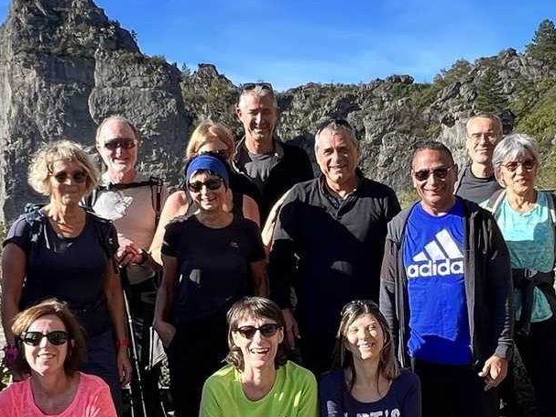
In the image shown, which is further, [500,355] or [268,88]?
[268,88]

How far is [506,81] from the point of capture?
207ft

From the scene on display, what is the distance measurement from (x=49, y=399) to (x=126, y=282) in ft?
4.38

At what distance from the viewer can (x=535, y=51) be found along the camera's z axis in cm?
6318

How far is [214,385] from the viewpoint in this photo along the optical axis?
10.9 feet

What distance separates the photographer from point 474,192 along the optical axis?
13.7 ft

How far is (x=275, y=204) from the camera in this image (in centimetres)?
424

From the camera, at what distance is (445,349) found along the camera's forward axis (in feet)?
11.3

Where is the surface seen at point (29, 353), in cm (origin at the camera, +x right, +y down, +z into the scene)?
(-108, 64, 322)

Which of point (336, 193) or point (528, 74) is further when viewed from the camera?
point (528, 74)

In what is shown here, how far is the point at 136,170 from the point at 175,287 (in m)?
1.08

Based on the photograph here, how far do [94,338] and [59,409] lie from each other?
24.3 inches

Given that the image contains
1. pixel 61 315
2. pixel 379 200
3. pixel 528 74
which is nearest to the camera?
pixel 61 315

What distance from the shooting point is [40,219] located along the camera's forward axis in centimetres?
389

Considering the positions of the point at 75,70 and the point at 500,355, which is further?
the point at 75,70

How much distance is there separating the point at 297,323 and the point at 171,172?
126 ft

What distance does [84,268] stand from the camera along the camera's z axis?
380cm

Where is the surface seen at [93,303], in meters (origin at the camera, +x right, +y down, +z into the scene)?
(-0.95, 0.51, 3.84)

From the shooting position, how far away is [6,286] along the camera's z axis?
3737mm

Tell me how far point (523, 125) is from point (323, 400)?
186ft

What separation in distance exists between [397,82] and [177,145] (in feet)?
106

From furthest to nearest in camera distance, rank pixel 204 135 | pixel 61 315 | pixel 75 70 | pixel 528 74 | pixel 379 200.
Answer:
1. pixel 528 74
2. pixel 75 70
3. pixel 204 135
4. pixel 379 200
5. pixel 61 315

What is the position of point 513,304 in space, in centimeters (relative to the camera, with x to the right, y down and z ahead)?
(119, 48, 352)
